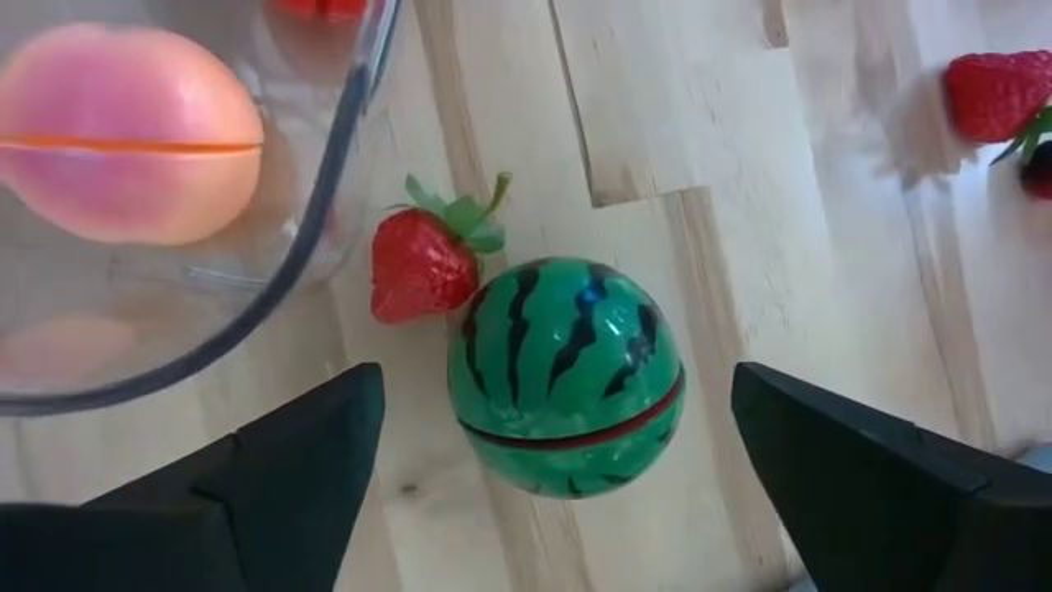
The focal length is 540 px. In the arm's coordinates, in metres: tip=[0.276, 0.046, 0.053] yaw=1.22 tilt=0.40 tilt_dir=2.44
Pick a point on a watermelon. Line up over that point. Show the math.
Watermelon: at (564, 374)
Going straight down, the gripper lands at: (564, 377)
Offset right in the picture ≈ 0.000 m
Offset up in the picture ≈ 0.000 m
Picture right, in the arm's axes = (cos(yaw), sin(yaw)) = (cos(1.22), sin(1.22)) = (0.344, 0.939)
Picture up, in the arm's axes = (-sin(yaw), cos(yaw)) = (-0.939, 0.344)
Move = offset right · picture right + offset up · picture up = 0.000 · (0.344, 0.939) + 0.000 · (-0.939, 0.344) = (0.000, 0.000) m
Target = tip + move = (0.276, 0.046) + (0.000, 0.000) = (0.276, 0.046) m
Length of the move = √(0.000² + 0.000²) = 0.000 m
Already lined up (within 0.02 m)? 0.000 < 0.02, so yes
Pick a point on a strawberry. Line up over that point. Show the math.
Strawberry: at (418, 262)
Going straight down, the gripper lands at: (564, 377)
Offset right in the picture ≈ -0.033 m
Offset up in the picture ≈ 0.027 m
Picture right, in the arm's axes = (cos(yaw), sin(yaw)) = (cos(1.22), sin(1.22)) = (0.344, 0.939)
Picture up, in the arm's axes = (-sin(yaw), cos(yaw)) = (-0.939, 0.344)
Move = offset right · picture right + offset up · picture up = -0.033 · (0.344, 0.939) + 0.027 · (-0.939, 0.344) = (-0.037, -0.022) m
Target = tip + move = (0.276, 0.046) + (-0.037, -0.022) = (0.239, 0.024) m
Length of the move = √((-0.037)² + (-0.022)²) = 0.043 m
Already lined up (within 0.02 m)? 0.043 ≥ 0.02, so no
